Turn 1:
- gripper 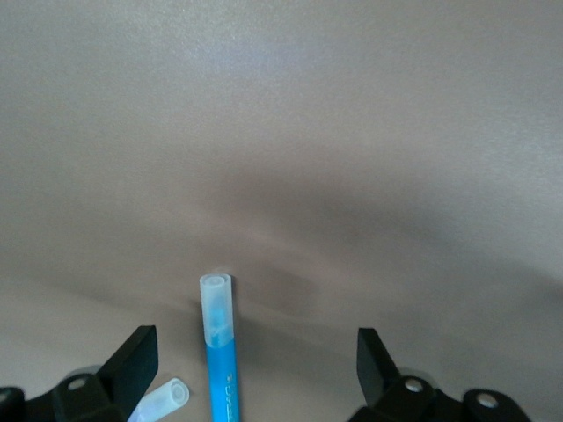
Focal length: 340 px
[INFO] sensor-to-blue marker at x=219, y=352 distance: 7.0 in
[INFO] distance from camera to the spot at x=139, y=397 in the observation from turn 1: 5.1 in
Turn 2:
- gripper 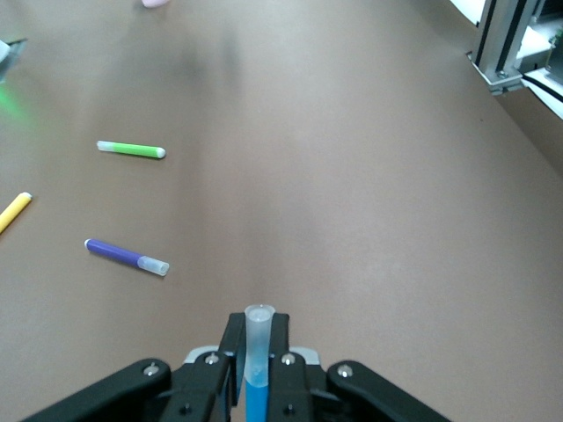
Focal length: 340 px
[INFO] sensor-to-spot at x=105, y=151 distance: 21.7 in
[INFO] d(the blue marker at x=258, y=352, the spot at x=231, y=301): 8.3 in
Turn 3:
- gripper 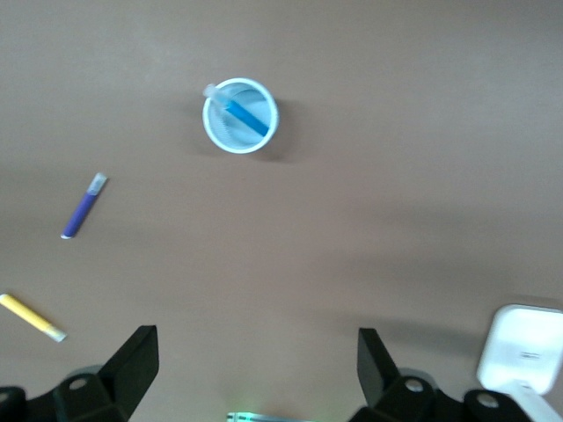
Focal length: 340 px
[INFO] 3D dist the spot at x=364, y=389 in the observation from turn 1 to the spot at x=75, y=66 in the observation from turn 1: 7.3 in
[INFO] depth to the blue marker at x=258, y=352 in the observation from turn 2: 6.1 in
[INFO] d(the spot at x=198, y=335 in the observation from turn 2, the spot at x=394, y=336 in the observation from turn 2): 7.6 in
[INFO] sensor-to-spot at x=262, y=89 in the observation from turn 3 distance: 16.3 in
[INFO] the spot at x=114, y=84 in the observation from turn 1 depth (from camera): 6.0 in
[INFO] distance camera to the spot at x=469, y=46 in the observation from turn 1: 5.5 in
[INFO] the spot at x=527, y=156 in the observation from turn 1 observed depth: 6.0 in
